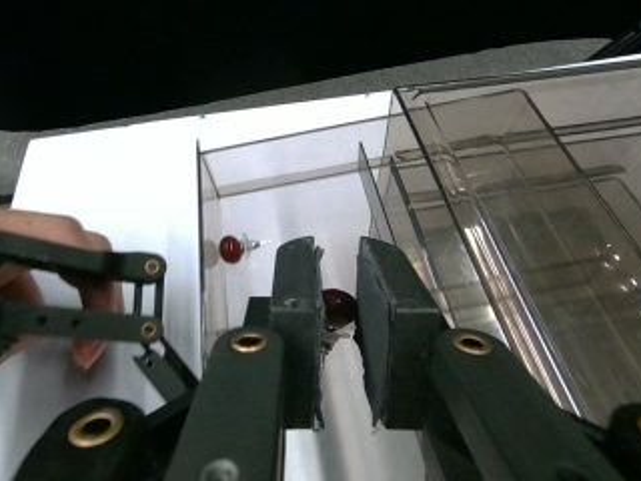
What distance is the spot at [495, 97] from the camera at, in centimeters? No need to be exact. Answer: 18 cm from the camera.
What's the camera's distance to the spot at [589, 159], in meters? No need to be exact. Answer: Depth: 0.23 m.
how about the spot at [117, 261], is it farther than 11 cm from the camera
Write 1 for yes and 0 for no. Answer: 1
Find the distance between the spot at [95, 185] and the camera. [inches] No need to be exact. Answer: Close to 11 in.
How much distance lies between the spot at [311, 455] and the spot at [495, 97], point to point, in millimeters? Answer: It comes to 171 mm.
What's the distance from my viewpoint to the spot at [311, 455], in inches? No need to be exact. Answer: The camera is 8 in from the spot at [311, 455].
